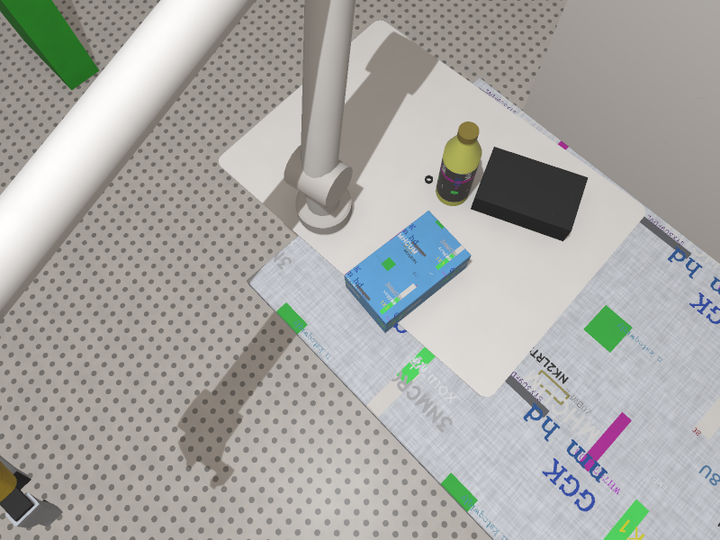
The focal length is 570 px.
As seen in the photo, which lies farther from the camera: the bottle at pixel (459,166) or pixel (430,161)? pixel (430,161)
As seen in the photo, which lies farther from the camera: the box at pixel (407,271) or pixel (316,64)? the box at pixel (407,271)
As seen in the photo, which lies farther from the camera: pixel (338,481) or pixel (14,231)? pixel (338,481)
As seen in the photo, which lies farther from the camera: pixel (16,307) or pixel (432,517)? pixel (16,307)
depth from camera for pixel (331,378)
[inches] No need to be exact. around 63in
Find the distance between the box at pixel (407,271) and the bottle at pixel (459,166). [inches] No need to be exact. around 7in
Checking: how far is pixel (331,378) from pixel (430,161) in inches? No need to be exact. around 32in
